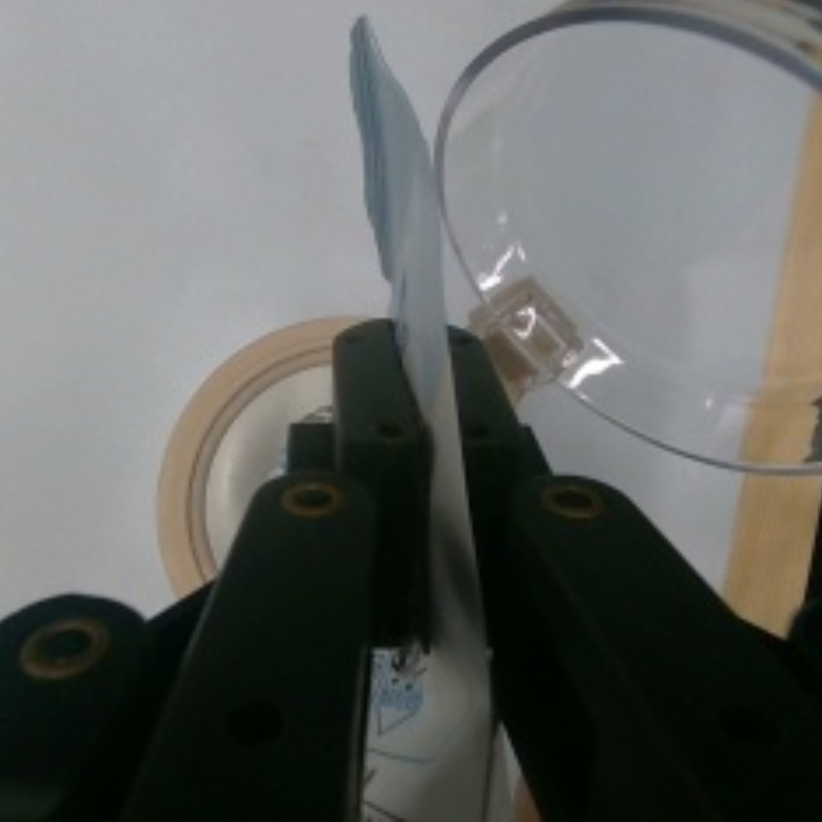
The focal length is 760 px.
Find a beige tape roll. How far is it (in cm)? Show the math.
Position in the image: (285, 355)
Opposite edges: (161, 555), (296, 326)
Size in pixels = √((296 − 161)² + (555 − 326)²) = 266 px
Real size ≈ 5.4 cm
Distance from the camera = focal length × real size ÷ size in pixels = 760 × 5.4 ÷ 266 = 15.4 cm
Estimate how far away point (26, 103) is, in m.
0.248
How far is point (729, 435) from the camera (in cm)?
12.8
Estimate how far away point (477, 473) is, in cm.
8.8
